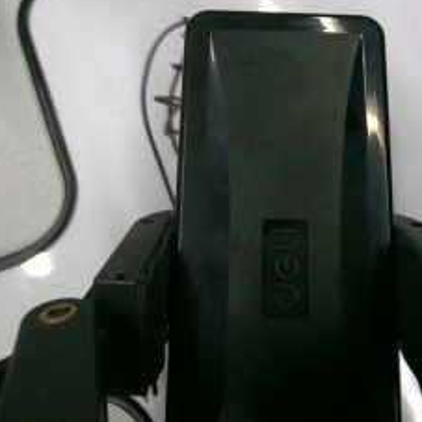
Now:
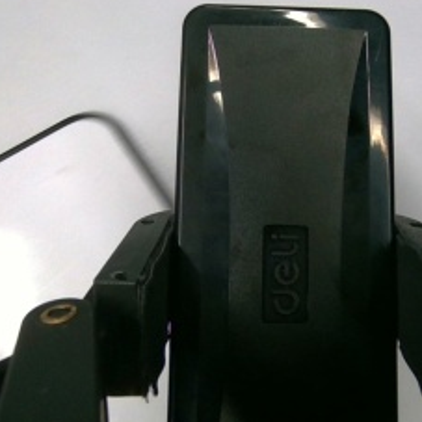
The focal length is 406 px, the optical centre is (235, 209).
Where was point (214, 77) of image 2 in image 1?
moved
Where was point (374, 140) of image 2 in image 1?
moved
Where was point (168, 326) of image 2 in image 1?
on the gripper
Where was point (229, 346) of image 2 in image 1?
moved
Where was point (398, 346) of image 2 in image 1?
on the gripper
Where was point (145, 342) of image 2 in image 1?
on the gripper
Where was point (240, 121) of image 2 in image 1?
moved
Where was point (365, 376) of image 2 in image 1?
on the gripper
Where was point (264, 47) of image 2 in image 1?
moved
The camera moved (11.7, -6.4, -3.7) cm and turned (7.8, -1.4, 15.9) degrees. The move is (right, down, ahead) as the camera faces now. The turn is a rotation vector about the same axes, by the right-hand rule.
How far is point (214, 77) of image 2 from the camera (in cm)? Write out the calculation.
In image 1: it moved, so can't triangulate
Depth ≈ 8.1 cm
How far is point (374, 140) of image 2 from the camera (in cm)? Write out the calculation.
In image 1: it moved, so can't triangulate
Depth ≈ 8.0 cm
